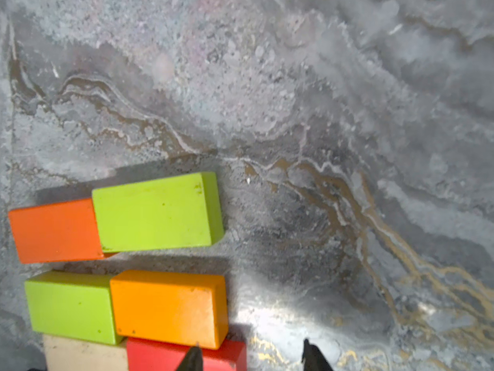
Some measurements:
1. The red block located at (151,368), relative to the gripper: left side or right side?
left
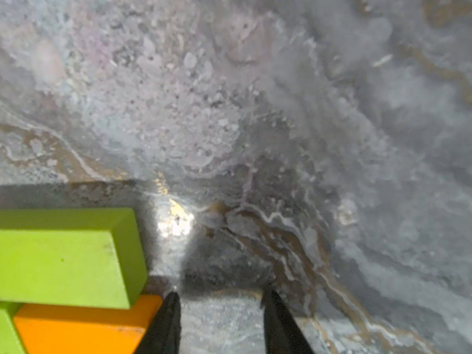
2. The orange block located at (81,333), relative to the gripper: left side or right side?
left
